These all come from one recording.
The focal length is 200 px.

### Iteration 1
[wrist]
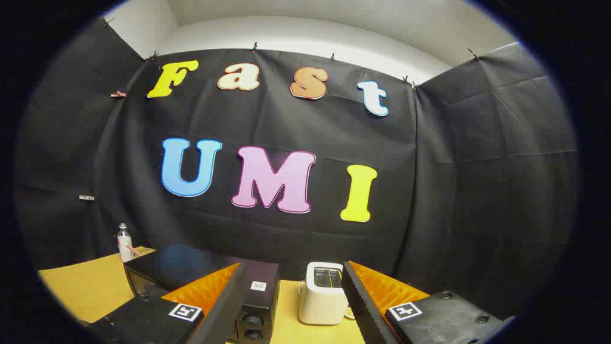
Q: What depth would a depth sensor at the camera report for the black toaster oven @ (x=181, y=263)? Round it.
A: about 13 inches

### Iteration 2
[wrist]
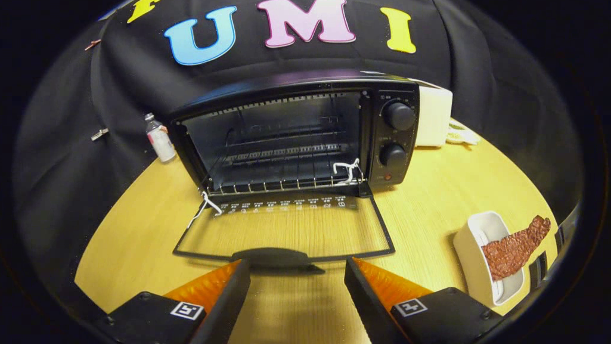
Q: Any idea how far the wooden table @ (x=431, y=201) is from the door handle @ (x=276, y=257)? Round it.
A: about 10 inches
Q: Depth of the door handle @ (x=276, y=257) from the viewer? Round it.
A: about 7 inches
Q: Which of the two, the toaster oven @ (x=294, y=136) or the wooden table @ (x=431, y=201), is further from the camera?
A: the toaster oven
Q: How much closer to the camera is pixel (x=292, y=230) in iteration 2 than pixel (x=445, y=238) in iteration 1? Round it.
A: 20 inches
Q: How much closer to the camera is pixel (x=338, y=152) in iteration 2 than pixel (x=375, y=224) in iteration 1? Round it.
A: 22 inches

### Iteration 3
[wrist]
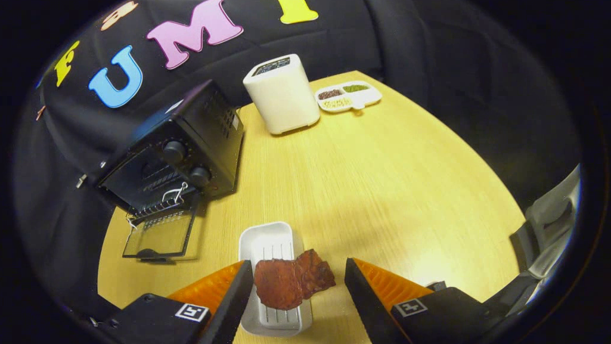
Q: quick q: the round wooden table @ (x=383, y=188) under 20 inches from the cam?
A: yes
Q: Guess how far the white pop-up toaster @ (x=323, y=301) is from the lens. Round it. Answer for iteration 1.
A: about 14 inches
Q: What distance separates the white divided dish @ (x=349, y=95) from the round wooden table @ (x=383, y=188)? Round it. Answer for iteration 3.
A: about 12 inches

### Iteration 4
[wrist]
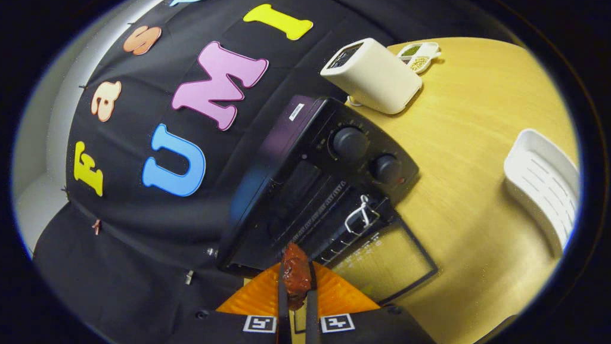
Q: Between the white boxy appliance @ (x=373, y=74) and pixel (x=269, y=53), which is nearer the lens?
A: the white boxy appliance @ (x=373, y=74)
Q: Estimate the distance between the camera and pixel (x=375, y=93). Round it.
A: about 13 inches
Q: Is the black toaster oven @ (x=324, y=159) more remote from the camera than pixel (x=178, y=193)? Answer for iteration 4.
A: no
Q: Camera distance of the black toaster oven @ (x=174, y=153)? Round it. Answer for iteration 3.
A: about 9 inches
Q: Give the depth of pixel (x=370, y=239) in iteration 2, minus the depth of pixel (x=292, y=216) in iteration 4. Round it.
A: -8 inches
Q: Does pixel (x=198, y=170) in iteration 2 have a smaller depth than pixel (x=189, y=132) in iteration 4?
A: yes
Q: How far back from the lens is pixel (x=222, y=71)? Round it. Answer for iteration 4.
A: about 25 inches
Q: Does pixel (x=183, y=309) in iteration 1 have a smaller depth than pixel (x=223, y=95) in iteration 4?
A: yes
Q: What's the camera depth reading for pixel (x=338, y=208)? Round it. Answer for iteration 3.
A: about 10 inches
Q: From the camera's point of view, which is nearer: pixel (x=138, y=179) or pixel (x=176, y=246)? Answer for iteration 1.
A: pixel (x=176, y=246)
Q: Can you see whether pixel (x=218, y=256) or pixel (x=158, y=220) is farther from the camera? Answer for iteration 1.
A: pixel (x=158, y=220)
